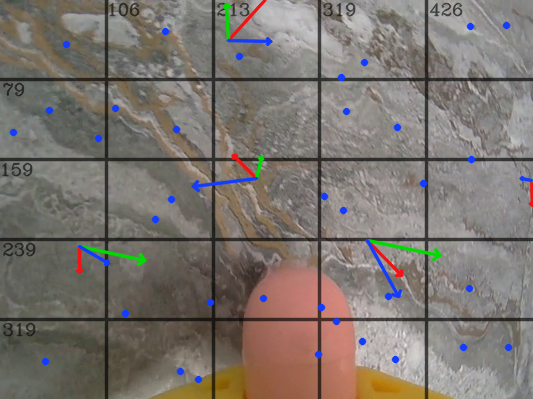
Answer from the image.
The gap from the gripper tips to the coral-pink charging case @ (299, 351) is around 1 inch.
